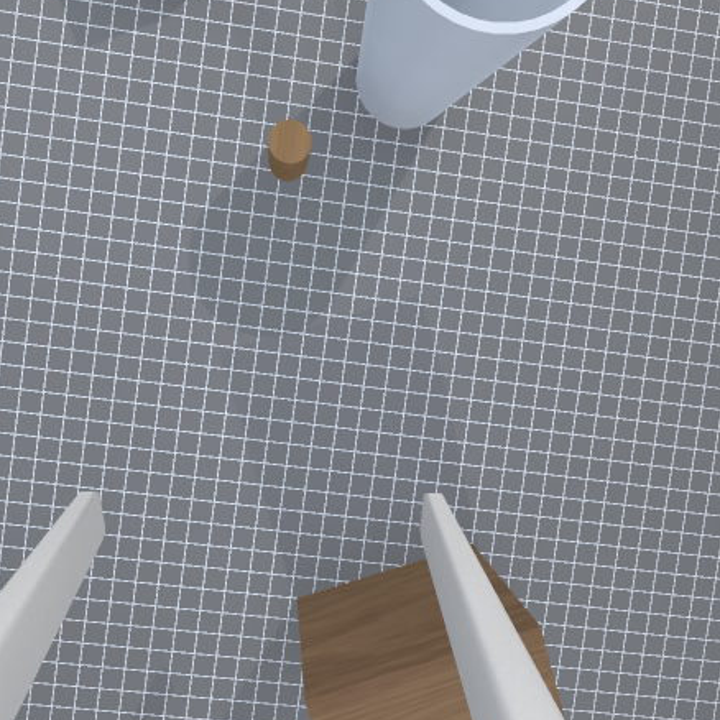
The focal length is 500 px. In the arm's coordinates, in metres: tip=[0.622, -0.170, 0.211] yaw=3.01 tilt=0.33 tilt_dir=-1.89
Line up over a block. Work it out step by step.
Block: pixel (393, 674)
Spot straight below the gripper: (268, 403)
Gap right in the image ≈ 0.046 m
Gap up in the image ≈ -0.087 m
Image right, in the arm's axes = (cos(yaw), sin(yaw)) = (cos(3.01), sin(3.01)) = (-0.991, 0.131)
Image up, in the arm's axes = (-sin(yaw), cos(yaw)) = (-0.131, -0.991)
Move = gap right · image right + gap up · image up = 0.046 · (-0.991, 0.131) + (-0.087) · (-0.131, -0.991) = (-0.034, 0.092) m
New position = tip + move = (0.622, -0.170) + (-0.034, 0.092) = (0.588, -0.078) m
Distance to move = √((-0.034)² + 0.092²) = 0.098 m
Lined up before moving (within 0.02 m)? 0.098 ≥ 0.02, so no
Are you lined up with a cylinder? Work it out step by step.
Cylinder: pixel (288, 150)
Spot straight below the gripper: (268, 403)
Gap right in the image ≈ 0.010 m
Gap up in the image ≈ 0.110 m
Image right, in the arm's axes = (cos(yaw), sin(yaw)) = (cos(3.01), sin(3.01)) = (-0.991, 0.131)
Image up, in the arm's axes = (-sin(yaw), cos(yaw)) = (-0.131, -0.991)
Move = gap right · image right + gap up · image up = 0.010 · (-0.991, 0.131) + 0.110 · (-0.131, -0.991) = (-0.024, -0.108) m
New position = tip + move = (0.622, -0.170) + (-0.024, -0.108) = (0.598, -0.278) m
Distance to move = √((-0.024)² + (-0.108)²) = 0.111 m
Lined up (within 0.02 m)? 0.111 ≥ 0.02, so no
